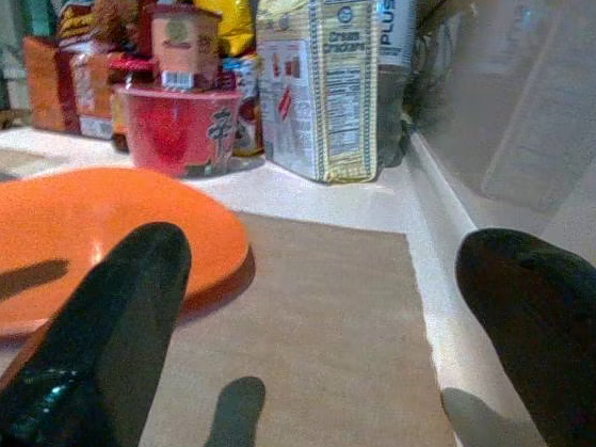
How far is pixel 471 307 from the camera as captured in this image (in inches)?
3.99

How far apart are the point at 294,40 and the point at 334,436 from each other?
1.195ft

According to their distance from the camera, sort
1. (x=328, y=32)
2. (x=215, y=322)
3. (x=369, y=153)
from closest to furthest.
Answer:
(x=215, y=322)
(x=328, y=32)
(x=369, y=153)

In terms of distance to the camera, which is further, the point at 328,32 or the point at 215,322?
the point at 328,32

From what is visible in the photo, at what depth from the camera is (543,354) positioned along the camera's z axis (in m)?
0.075

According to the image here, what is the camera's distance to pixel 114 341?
2.49 inches

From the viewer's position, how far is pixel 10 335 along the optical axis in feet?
0.540

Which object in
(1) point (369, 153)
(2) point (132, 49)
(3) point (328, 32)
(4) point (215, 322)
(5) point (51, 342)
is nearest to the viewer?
(5) point (51, 342)

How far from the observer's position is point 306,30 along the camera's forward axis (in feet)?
1.294

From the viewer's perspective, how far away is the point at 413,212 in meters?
0.370

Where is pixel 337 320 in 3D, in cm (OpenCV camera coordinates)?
(1.9, 4.7, 21.0)

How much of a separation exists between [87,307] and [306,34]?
38.1cm

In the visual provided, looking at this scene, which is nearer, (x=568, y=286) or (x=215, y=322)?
(x=568, y=286)

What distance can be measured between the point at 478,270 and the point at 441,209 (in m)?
0.232

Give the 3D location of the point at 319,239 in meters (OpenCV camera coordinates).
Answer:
(0.015, 0.011, 0.304)

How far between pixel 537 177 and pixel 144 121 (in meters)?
0.353

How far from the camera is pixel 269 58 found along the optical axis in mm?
471

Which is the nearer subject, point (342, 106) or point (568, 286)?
point (568, 286)

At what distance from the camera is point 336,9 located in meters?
0.391

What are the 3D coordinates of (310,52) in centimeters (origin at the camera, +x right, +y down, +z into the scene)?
(1.2, -15.8, 40.1)

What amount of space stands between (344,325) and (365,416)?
5.6cm

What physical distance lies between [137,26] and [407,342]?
50.8cm

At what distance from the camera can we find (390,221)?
1.151 ft
